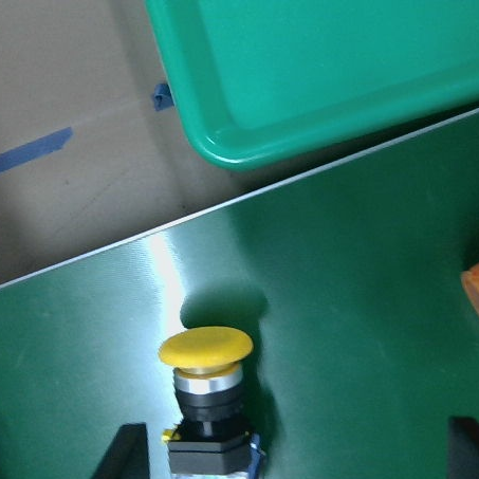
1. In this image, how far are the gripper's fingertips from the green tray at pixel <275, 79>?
Estimated at 182 millimeters.
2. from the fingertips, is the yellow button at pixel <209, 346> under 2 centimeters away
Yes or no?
No.
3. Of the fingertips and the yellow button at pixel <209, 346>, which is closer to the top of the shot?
The yellow button at pixel <209, 346> is nearer the top of the shot than the fingertips.
